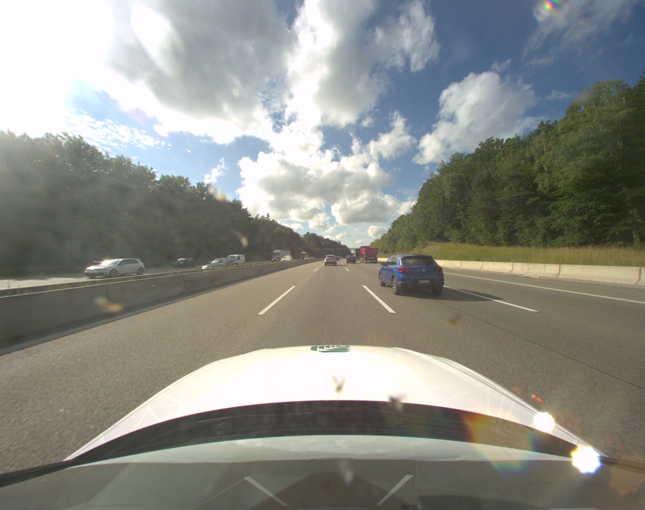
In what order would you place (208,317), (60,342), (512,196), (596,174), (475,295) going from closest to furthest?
(60,342)
(208,317)
(475,295)
(596,174)
(512,196)

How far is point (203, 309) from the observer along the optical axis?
7076mm

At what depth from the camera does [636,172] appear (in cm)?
2172

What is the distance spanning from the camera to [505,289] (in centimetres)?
1021

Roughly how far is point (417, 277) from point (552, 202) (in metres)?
35.3

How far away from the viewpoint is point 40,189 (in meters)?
34.6

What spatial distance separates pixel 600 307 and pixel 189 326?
1050 centimetres

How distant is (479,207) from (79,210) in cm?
6760

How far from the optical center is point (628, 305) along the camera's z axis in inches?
263

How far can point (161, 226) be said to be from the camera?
48.6m

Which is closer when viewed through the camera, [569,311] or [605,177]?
[569,311]

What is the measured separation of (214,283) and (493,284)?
14.1m

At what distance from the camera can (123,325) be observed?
5438mm

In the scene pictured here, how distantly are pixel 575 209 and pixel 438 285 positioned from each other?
31465 millimetres

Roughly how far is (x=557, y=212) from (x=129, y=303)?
128ft

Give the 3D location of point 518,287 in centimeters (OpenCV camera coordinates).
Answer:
(835, 147, 1050)

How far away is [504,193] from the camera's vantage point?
36184 millimetres

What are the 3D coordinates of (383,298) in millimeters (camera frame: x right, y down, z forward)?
(1972, 1548, 8409)

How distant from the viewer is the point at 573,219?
25676 millimetres

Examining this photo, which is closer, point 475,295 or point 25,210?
point 475,295

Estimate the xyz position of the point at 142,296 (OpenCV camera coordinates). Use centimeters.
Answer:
(-608, 140, 796)

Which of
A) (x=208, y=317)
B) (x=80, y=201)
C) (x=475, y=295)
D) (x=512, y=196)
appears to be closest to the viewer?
(x=208, y=317)

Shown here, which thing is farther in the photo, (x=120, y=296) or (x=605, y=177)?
(x=605, y=177)
